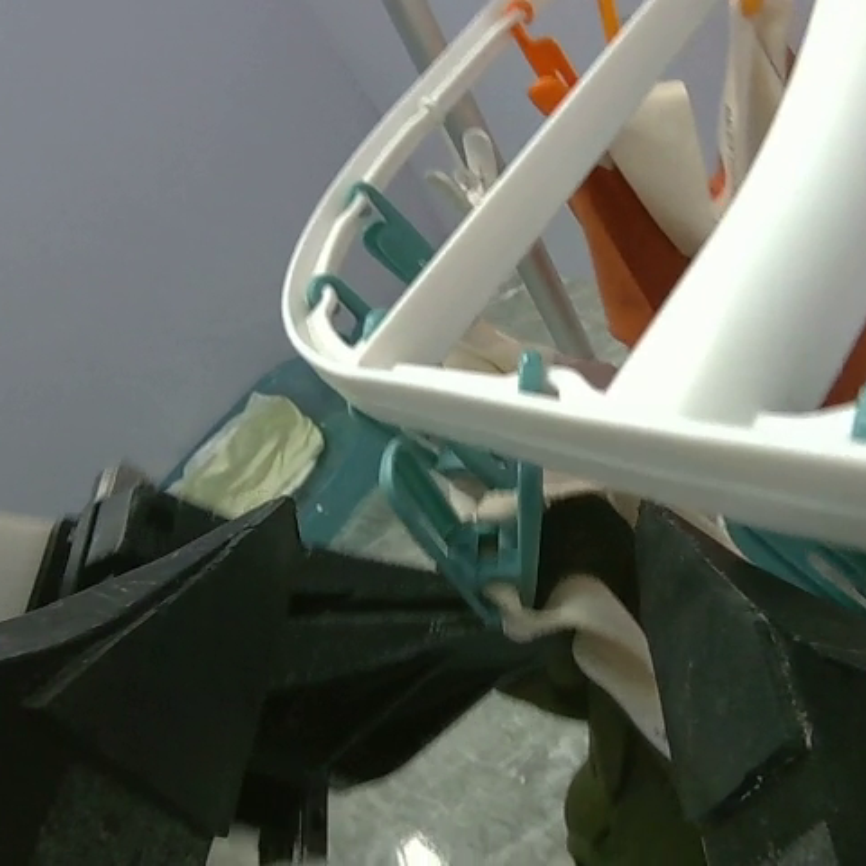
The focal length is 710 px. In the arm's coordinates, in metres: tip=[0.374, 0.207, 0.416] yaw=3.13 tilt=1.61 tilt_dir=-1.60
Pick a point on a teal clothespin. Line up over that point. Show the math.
Teal clothespin: at (477, 554)
Where the gripper would land: (551, 615)
Gap right in the image ≈ -0.013 m
Gap up in the image ≈ 0.011 m
Image right, in the arm's axes = (cos(yaw), sin(yaw)) = (cos(3.13), sin(3.13)) = (-1.000, 0.012)
Image up, in the arm's axes = (-sin(yaw), cos(yaw)) = (-0.012, -1.000)
Move = gap right × image right + gap up × image up = -0.013 × (-1.000, 0.012) + 0.011 × (-0.012, -1.000) = (0.013, -0.011) m
Goal = tip + move = (0.374, 0.207) + (0.013, -0.011) = (0.387, 0.196) m
Length of the move = √(0.013² + (-0.011)²) = 0.017 m
Lined up before moving (within 0.02 m)? 0.017 < 0.02, so yes
